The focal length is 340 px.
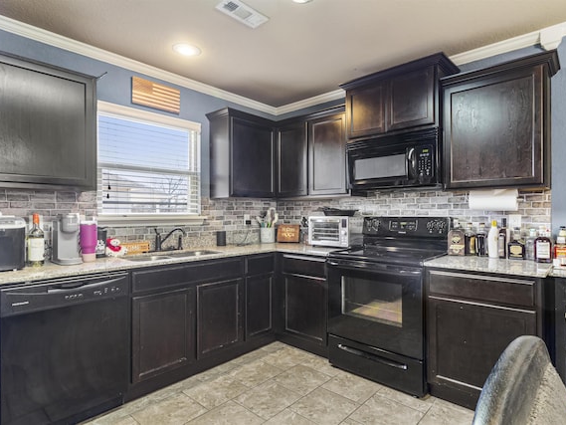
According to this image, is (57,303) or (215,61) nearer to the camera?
(57,303)

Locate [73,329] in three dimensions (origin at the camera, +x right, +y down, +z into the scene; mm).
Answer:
(-1299, 727, 2164)

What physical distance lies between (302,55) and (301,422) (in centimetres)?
279

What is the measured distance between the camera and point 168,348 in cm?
263

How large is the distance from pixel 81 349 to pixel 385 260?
216 centimetres

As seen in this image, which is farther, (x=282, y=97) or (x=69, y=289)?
(x=282, y=97)

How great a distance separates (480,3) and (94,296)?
123 inches

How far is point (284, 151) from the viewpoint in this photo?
12.8 ft

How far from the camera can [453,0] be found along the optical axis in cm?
216

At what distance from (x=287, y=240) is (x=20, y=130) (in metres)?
2.61

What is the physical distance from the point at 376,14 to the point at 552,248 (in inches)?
80.6

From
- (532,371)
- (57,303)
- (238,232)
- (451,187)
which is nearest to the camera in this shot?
(532,371)

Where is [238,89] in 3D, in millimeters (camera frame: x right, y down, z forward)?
(-486, -1346, 3763)

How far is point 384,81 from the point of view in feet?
9.68

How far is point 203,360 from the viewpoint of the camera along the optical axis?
2.88 m

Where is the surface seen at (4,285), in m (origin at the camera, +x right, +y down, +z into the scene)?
(-1.53, 0.40, 1.93)

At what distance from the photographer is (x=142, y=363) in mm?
2481

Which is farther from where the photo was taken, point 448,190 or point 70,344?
point 448,190

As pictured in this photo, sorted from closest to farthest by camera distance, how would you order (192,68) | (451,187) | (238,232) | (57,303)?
(57,303) < (451,187) < (192,68) < (238,232)

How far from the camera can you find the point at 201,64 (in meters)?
3.13

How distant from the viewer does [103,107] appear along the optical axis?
2903mm

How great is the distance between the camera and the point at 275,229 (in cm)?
419

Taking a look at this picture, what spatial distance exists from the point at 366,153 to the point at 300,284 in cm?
137
